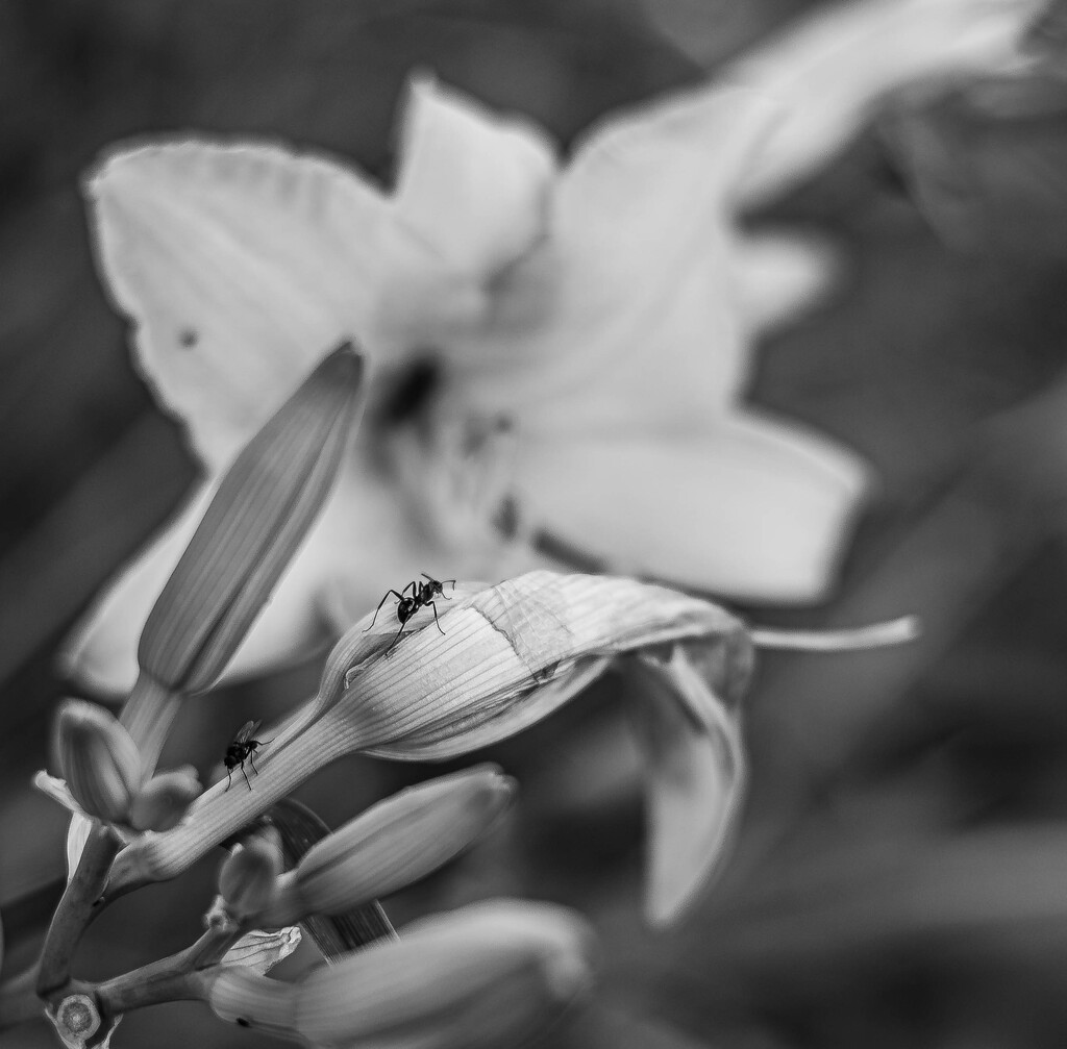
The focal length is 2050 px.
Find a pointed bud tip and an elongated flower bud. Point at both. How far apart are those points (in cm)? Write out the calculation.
Pointed bud tip: pixel (98, 759), depth ≈ 24.8 cm
Elongated flower bud: pixel (250, 529), depth ≈ 27.1 cm
Difference across the image ≈ 3.2 cm
Depth difference = 27.1 - 24.8 = 2.3 cm
Straight-line distance = √(difference across the image² + depth difference²) = √(3.2² + 2.3²) = 3.9 cm
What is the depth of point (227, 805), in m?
0.255
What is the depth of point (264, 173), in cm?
35.7
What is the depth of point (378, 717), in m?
0.253
